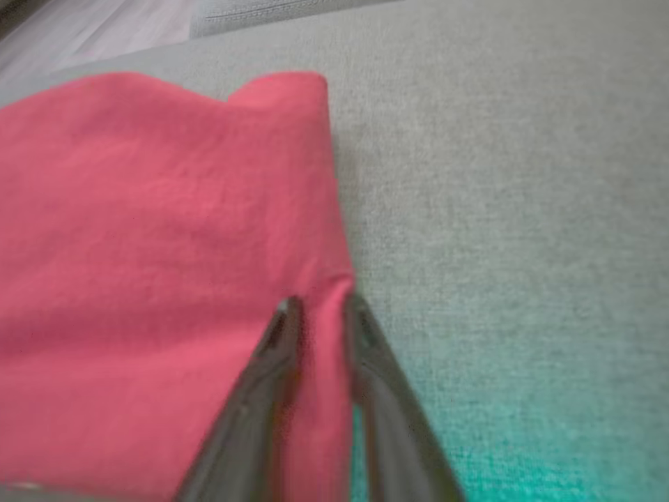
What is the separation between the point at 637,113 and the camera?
12.7cm

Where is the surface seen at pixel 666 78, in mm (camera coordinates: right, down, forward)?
(127, -66, 135)

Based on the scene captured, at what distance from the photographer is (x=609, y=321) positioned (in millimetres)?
86

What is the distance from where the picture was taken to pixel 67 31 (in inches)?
64.84

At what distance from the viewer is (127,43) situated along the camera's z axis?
135.7 cm

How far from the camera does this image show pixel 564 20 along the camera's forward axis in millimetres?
173

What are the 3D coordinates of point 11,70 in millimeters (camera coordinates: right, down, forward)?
(-1469, -827, 1493)

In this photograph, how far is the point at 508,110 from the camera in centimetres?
14.0

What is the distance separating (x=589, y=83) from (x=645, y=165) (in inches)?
1.83

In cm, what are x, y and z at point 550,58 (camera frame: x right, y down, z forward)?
(9.3, -8.2, 15.5)

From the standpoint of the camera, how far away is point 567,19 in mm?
173

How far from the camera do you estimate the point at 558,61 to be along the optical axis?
0.15 metres

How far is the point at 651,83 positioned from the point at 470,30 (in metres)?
0.08

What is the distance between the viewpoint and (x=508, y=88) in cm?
14.9
